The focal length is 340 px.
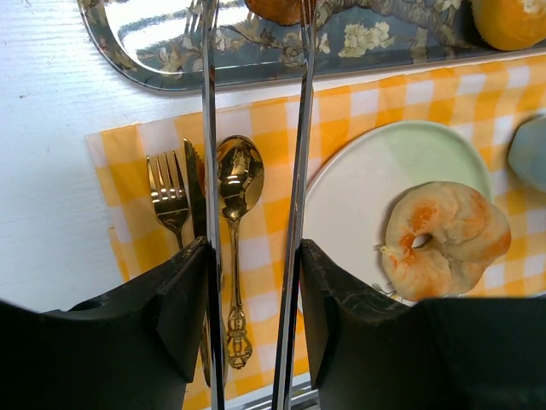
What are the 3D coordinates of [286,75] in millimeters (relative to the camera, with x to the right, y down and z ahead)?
(14, -94, 236)

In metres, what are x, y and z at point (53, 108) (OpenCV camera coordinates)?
(-0.131, -0.061, 0.203)

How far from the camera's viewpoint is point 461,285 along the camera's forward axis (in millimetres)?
287

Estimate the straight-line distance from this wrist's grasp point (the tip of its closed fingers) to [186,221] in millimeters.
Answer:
107

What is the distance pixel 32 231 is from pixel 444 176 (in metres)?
0.326

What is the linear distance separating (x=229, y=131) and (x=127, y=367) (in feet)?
0.607

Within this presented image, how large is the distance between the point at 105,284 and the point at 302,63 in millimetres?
214

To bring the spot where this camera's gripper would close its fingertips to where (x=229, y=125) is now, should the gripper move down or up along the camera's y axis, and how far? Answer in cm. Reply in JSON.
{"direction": "up", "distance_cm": 7.3}

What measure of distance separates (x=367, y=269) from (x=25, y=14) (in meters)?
0.301

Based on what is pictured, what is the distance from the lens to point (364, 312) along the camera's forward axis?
2.71 inches

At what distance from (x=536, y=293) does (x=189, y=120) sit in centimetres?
42.0

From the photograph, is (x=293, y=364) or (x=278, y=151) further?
(x=293, y=364)

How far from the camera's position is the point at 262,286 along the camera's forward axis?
0.913ft

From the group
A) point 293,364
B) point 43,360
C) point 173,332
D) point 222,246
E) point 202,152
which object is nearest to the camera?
point 43,360

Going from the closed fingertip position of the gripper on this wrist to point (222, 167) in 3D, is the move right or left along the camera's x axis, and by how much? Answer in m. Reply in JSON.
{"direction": "left", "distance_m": 0.023}

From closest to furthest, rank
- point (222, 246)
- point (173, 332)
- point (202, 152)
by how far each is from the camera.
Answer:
point (173, 332) < point (202, 152) < point (222, 246)

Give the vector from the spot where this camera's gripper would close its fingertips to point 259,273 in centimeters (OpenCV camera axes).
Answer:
(0.0, 3.7, 12.4)

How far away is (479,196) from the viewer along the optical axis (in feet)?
0.887

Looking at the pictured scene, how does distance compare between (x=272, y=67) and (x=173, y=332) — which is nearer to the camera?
(x=173, y=332)

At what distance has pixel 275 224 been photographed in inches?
10.38

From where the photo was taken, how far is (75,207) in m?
0.223

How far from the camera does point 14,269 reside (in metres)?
0.223

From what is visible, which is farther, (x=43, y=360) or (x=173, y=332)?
(x=173, y=332)

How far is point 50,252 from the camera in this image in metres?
0.227

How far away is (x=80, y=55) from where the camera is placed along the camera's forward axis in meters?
0.200

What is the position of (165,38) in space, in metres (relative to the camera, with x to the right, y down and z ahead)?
(-0.063, -0.106, 0.207)

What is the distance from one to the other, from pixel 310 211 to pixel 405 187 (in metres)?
0.090
